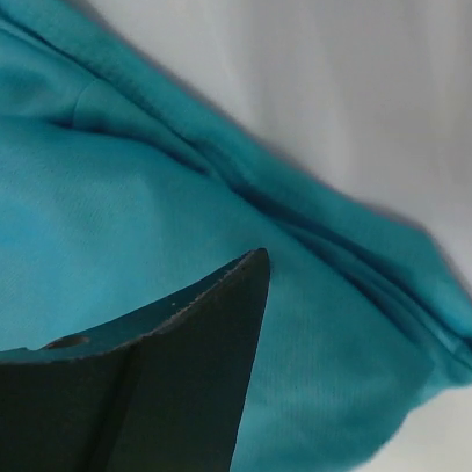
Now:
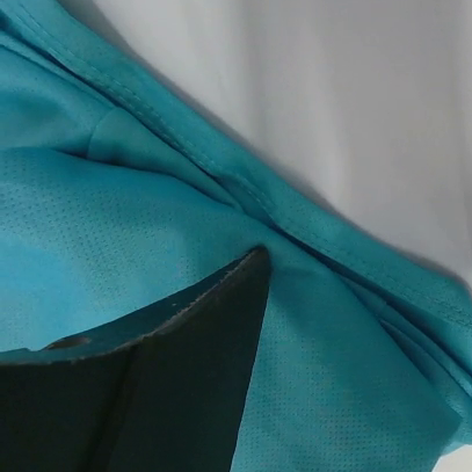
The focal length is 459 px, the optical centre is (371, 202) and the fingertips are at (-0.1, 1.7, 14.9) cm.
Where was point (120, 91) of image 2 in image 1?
[100, 64]
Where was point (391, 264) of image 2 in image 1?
[361, 221]
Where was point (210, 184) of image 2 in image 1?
[186, 150]
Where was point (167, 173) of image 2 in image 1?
[144, 139]
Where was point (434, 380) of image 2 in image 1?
[406, 330]
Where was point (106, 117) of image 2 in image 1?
[88, 89]
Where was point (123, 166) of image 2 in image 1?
[105, 133]
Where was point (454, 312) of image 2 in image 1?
[421, 261]
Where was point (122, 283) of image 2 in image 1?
[105, 242]
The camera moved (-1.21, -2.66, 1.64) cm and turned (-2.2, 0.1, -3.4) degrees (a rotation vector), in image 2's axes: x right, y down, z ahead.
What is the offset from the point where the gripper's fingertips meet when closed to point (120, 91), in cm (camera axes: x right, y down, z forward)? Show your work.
In image 1: (100, 64)
Lens distortion: small
Without the rotation = (100, 64) rotated by (2.2, -0.1, 3.4) degrees = (105, 28)
Disparity in y = 28 − 91 = -63 px
Pixels from centre = 28 − 202 = -174 px
Depth = (focal length × move down − pixels from centre × move ahead) ÷ disparity = (459 × (-2.66) − (-174) × 1.64) ÷ (-63) = (-1220.94 − (-285.36)) ÷ (-63) = -935.58 ÷ (-63) = 14.9 cm
Right of the camera = (x − centre x) × depth ÷ focal length = (120 − 371) × 14.9 ÷ 459 = -8.1 cm
Down from the camera = (y − centre y) × depth ÷ focal length = (91 − 202) × 14.9 ÷ 459 = -3.6 cm
Offset = (right, down, depth) − fingertips = (-8.1, -3.6, 14.9) − (-0.1, 1.7, 14.9) = (-8.0, -5.3, 0.0) cm
Between the fingers? no
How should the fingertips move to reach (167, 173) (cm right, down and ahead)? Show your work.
In image 1: (144, 139)
Lens distortion: small
Without the rotation = (144, 139) rotated by (2.2, -0.1, 3.4) degrees = (146, 107)
Disparity in y = 107 − 173 = -66 px
Pixels from centre = 107 − 202 = -95 px
Depth = (focal length × move down − pixels from centre × move ahead) ÷ disparity = (459 × (-2.66) − (-95) × 1.64) ÷ (-66) = (-1220.94 − (-155.8)) ÷ (-66) = -1065.14 ÷ (-66) = 16.1 cm
Right of the camera = (x − centre x) × depth ÷ focal length = (167 − 371) × 16.1 ÷ 459 = -7.2 cm
Down from the camera = (y − centre y) × depth ÷ focal length = (173 − 202) × 16.1 ÷ 459 = -1.0 cm
Offset = (right, down, depth) − fingertips = (-7.2, -1.0, 16.1) − (-0.1, 1.7, 14.9) = (-7.1, -2.7, 1.2) cm
Between the fingers? no
